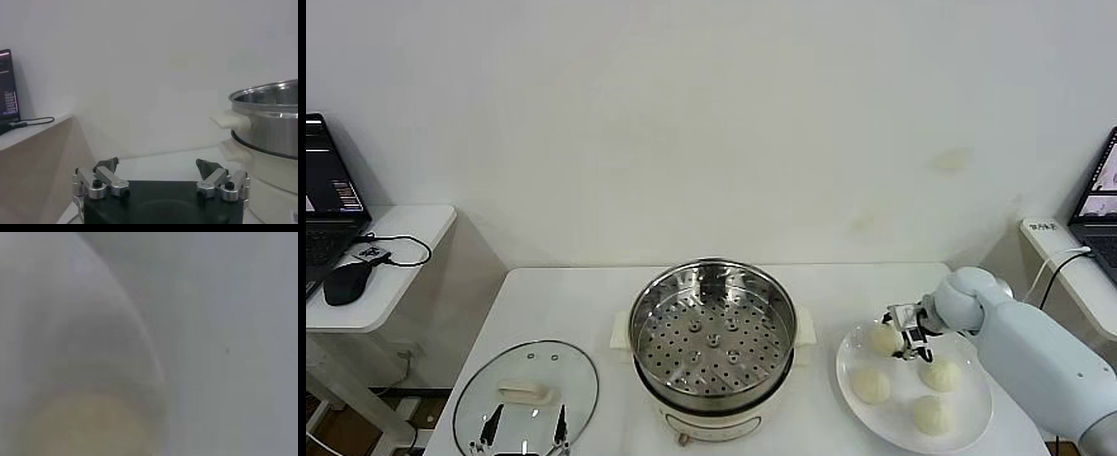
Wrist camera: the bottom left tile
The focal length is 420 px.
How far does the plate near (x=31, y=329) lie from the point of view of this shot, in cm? The depth is 24 cm.
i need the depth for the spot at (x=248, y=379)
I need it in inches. Approximately 12 in.
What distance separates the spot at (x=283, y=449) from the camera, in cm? I'd estimate 33 cm.
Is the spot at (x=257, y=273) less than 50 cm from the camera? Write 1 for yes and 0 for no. 1
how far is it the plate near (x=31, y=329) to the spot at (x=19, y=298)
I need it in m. 0.02 m
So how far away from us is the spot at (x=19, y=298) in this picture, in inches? Looks like 9 in.
